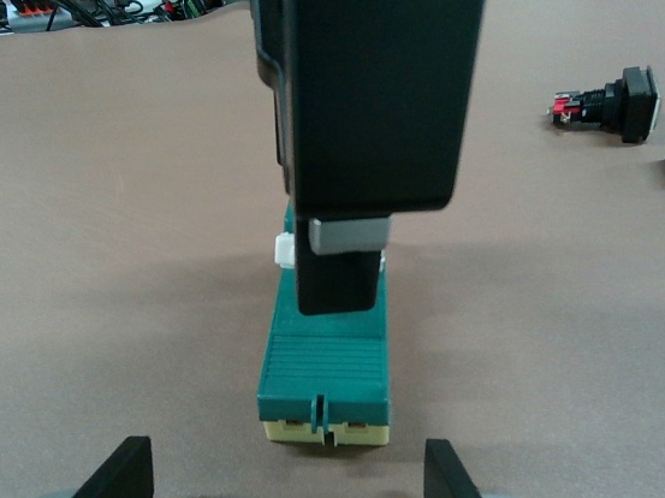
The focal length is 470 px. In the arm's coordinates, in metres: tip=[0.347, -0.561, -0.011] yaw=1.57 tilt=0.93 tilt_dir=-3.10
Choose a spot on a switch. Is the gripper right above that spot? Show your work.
Switch: at (326, 356)
Spot straight below the gripper: (288, 465)
Offset right in the image ≈ 0.016 m
Offset up in the image ≈ 0.022 m
Image right, in the arm's axes = (cos(yaw), sin(yaw)) = (cos(1.57), sin(1.57)) = (0.001, 1.000)
Image up, in the arm's axes = (-sin(yaw), cos(yaw)) = (-1.000, 0.001)
Move = offset right × image right + offset up × image up = 0.016 × (0.001, 1.000) + 0.022 × (-1.000, 0.001) = (-0.022, 0.016) m
Target = tip + move = (0.347, -0.561) + (-0.022, 0.016) = (0.325, -0.545) m
Length of the move = √((-0.022)² + 0.016²) = 0.027 m
Lined up (within 0.02 m)? 0.027 ≥ 0.02, so no
